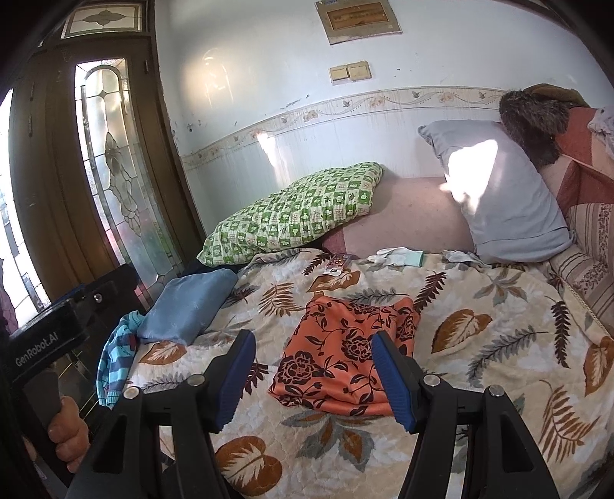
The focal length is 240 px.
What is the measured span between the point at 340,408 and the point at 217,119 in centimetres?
137.5

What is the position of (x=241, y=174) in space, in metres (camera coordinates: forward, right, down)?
(1.159, -0.374, -0.514)

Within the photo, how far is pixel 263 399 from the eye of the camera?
1.246 feet

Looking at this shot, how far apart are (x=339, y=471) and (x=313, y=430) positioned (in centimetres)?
8.5

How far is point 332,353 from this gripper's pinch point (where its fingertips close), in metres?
0.271

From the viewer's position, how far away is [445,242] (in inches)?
25.55

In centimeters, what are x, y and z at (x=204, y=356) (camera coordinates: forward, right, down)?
(49.0, -25.1, 20.7)

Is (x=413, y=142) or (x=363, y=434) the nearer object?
(x=363, y=434)

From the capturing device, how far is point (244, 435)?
12.23 inches

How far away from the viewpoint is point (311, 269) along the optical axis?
0.764m

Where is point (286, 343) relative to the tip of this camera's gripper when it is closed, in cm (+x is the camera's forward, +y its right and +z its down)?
(37.8, -5.7, 13.0)

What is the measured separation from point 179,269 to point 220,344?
2.891ft

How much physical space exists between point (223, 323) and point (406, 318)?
18.38 inches

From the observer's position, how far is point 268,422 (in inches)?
13.07

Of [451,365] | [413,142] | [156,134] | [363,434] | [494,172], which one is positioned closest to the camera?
[363,434]

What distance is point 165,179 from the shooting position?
107.6cm

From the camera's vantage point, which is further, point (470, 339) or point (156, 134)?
point (156, 134)

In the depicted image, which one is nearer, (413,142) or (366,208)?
(366,208)

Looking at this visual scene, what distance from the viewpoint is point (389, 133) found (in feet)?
2.668

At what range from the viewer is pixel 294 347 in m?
0.394

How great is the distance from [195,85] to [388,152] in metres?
1.158

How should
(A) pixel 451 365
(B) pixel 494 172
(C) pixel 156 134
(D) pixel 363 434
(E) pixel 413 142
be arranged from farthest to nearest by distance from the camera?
1. (C) pixel 156 134
2. (E) pixel 413 142
3. (B) pixel 494 172
4. (A) pixel 451 365
5. (D) pixel 363 434

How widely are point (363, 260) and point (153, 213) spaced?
108.6cm

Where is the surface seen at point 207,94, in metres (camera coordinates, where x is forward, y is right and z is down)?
(0.952, -0.576, -0.977)

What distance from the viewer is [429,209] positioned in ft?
2.182

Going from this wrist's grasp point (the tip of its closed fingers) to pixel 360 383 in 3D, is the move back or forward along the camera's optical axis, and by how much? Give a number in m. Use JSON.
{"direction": "forward", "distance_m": 0.178}

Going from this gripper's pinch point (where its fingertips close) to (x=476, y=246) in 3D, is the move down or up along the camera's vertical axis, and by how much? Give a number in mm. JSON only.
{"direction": "up", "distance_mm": 102}
